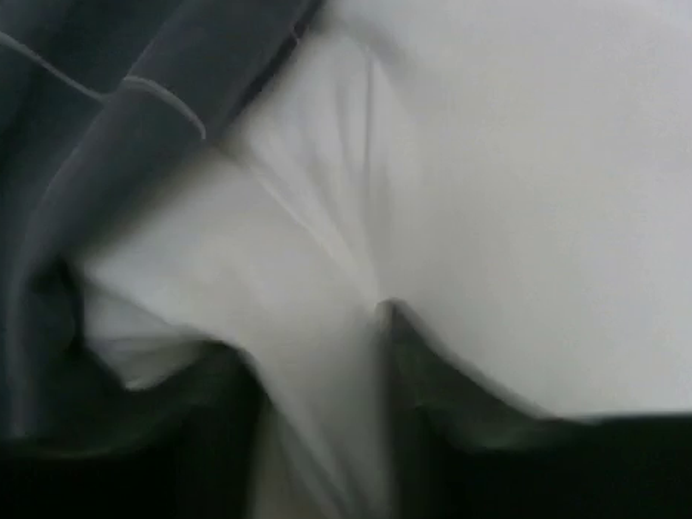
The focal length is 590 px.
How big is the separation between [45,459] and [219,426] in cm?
5.4

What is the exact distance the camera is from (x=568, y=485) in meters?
0.038

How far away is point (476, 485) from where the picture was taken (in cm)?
5.0

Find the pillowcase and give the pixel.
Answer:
(34, 101)

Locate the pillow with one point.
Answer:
(583,145)

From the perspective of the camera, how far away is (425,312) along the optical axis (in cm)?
14.1

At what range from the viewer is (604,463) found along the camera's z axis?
33 millimetres

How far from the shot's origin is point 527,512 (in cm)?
4.7

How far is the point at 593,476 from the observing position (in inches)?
1.35

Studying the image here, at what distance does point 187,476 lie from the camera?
78mm

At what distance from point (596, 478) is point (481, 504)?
2.1cm

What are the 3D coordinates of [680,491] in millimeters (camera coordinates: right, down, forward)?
(18, 12, 31)

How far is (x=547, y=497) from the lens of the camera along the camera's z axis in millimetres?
42

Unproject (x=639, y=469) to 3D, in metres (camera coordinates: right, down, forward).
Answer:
(0.016, 0.011, 0.032)
